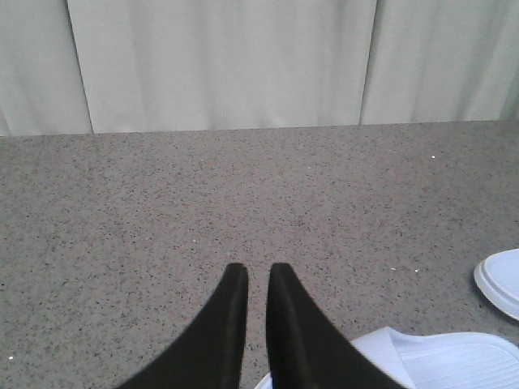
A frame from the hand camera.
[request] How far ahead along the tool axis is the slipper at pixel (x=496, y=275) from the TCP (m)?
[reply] 0.238 m.
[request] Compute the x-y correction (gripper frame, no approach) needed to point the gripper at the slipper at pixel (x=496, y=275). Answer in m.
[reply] Right: 0.237 m, down: 0.158 m.
